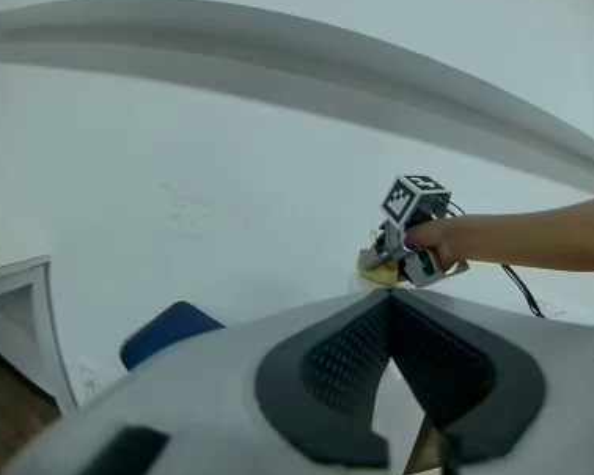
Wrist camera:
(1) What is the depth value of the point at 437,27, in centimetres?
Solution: The point at 437,27 sits about 33.8 cm away.
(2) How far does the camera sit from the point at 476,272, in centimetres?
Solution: Maybe 61.0 cm.
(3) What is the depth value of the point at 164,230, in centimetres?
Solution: 65.0 cm, roughly.
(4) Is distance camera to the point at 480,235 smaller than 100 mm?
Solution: Nope
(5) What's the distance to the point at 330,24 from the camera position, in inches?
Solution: 14.4 in.
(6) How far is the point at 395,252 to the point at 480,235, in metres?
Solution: That's roughly 0.124 m.
